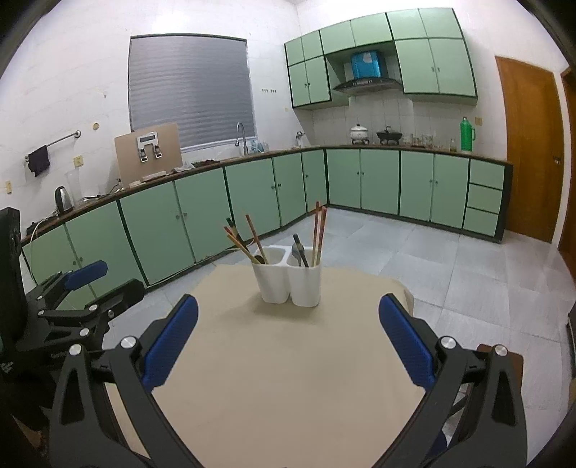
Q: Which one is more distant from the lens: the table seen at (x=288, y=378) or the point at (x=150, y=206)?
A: The point at (x=150, y=206).
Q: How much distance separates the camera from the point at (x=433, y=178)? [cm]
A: 172.8 cm.
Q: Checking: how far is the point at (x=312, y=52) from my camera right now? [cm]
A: 208.1 cm.
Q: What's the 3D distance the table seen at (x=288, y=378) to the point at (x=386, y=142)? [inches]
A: 99.0 in.
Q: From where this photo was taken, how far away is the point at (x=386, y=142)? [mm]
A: 2166 mm.
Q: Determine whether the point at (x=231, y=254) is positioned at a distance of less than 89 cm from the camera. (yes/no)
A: No.
